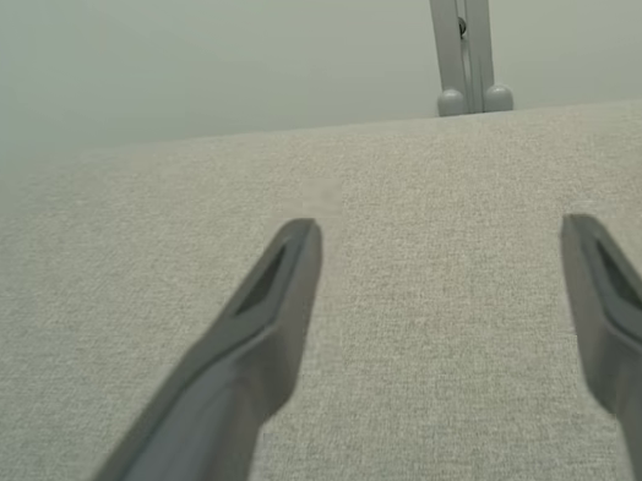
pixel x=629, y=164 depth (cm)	36.7
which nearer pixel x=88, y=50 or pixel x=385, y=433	pixel x=385, y=433
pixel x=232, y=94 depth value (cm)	93.4
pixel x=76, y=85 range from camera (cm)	98.9
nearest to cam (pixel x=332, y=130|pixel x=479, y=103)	pixel x=332, y=130
